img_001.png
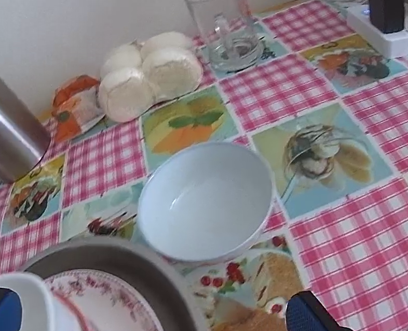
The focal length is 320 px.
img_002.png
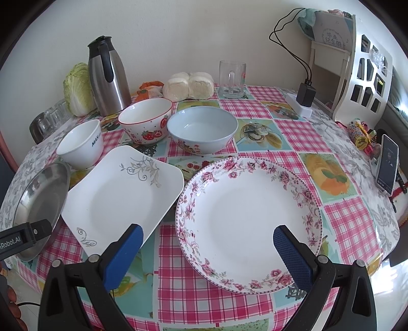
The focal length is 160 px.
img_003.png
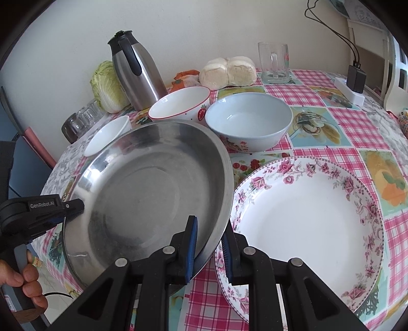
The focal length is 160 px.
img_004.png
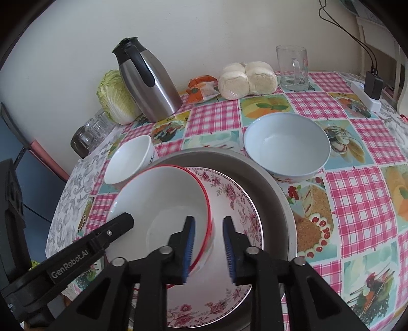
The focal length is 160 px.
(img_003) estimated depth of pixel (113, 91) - 405 mm
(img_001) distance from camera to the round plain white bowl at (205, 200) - 280 mm
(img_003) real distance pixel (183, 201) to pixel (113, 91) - 506 mm
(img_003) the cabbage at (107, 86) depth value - 382 mm
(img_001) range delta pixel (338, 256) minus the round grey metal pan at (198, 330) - 61 mm
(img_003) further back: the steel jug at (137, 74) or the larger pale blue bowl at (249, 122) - the steel jug
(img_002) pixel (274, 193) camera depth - 208 mm
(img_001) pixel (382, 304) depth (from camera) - 197 mm
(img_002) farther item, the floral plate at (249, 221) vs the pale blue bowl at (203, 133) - the pale blue bowl
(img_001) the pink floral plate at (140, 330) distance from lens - 203 mm
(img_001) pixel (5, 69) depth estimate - 528 mm
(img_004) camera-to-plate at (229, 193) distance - 163 mm
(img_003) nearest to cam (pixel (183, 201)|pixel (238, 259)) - pixel (238, 259)
